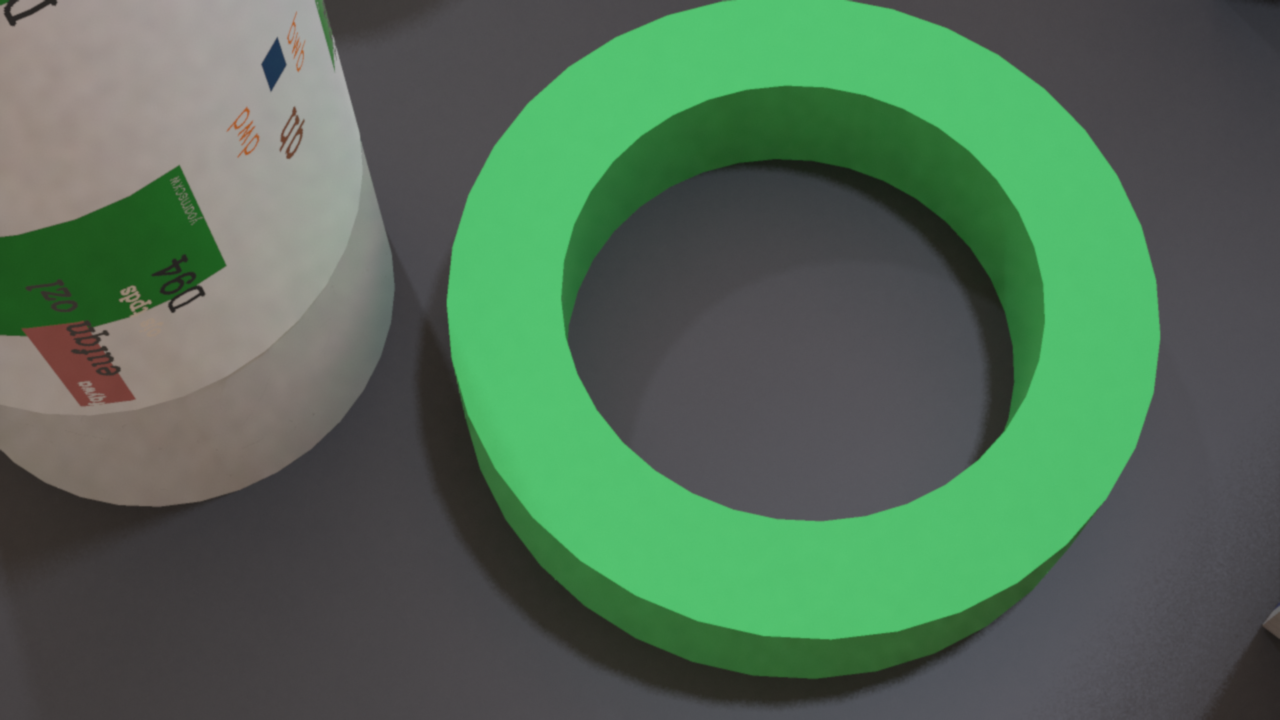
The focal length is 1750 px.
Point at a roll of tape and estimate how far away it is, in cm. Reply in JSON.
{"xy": [873, 124], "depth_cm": 29.7}
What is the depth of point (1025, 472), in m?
0.26
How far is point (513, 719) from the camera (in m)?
0.27
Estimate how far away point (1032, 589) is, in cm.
28.0
